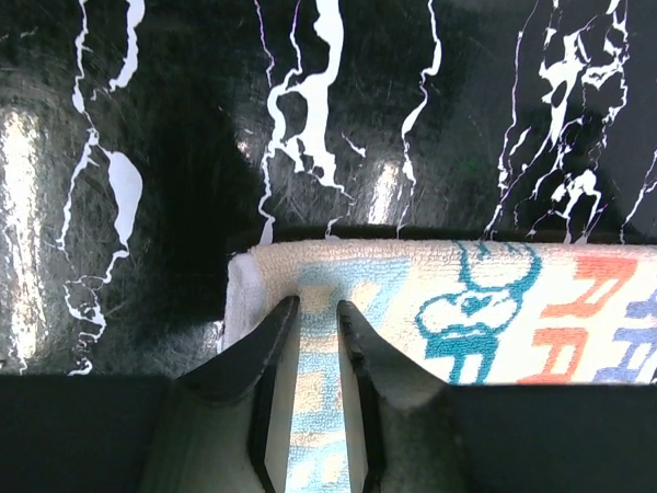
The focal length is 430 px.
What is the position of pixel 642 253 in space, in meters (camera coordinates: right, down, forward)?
(0.147, 0.003, 0.200)

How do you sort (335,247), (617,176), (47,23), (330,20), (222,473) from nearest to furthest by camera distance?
(222,473)
(47,23)
(330,20)
(335,247)
(617,176)

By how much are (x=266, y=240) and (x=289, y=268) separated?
1.2 cm

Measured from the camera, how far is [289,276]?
143mm

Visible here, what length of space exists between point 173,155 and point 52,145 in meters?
0.03

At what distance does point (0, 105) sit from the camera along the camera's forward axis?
4.03 inches

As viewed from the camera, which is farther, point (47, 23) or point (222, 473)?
point (47, 23)

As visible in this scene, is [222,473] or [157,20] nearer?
[222,473]

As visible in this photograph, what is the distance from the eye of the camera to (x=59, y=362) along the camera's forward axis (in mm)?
130

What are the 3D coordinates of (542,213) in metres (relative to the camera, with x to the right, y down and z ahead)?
(0.092, -0.014, 0.184)

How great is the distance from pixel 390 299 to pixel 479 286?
3.9 cm

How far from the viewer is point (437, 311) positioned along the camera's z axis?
171 mm

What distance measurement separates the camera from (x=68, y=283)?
0.12 meters

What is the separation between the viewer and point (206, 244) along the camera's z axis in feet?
0.44

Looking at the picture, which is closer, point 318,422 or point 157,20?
point 157,20

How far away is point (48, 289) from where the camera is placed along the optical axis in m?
0.12

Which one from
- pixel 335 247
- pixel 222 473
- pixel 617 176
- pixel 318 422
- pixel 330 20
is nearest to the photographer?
pixel 222 473

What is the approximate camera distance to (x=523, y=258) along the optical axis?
6.88 inches

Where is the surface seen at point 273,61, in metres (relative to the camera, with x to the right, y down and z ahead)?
(-0.016, -0.053, 0.122)

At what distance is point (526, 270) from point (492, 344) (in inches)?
1.46

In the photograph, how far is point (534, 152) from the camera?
0.17 metres

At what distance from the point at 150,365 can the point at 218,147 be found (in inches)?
3.01

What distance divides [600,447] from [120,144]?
4.78 inches
